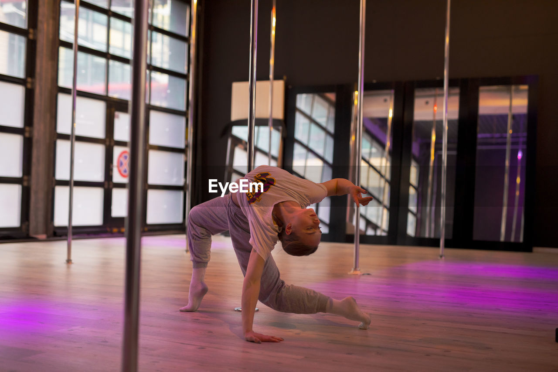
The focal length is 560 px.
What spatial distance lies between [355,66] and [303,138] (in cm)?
138

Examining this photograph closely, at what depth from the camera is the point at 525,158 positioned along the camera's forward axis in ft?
24.1

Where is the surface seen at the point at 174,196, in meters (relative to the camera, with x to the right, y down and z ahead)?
(-1.78, 0.18, 9.57)

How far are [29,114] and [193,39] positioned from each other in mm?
3295

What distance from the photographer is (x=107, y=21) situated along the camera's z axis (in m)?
8.31

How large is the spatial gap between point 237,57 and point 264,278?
7737 mm

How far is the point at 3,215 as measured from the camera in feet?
23.0

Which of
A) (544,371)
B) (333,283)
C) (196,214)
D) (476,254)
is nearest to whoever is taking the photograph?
(544,371)

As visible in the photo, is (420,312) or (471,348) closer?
(471,348)

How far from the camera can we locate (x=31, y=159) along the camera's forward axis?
24.0ft

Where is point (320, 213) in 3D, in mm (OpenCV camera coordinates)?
(614, 416, 8375)

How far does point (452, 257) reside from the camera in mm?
6266

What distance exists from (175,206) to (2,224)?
311 centimetres

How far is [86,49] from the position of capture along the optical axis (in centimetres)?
793

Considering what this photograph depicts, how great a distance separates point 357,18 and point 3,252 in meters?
5.95

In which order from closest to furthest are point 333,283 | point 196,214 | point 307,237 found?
point 307,237
point 196,214
point 333,283

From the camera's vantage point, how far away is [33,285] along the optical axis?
342cm

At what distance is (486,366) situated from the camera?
1.83m

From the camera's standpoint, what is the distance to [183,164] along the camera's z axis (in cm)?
973

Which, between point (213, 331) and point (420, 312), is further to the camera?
point (420, 312)

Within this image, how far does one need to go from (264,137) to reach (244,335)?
6.72 metres

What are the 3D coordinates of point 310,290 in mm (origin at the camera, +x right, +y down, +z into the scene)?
(129, 435, 2336)

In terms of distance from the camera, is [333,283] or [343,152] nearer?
[333,283]
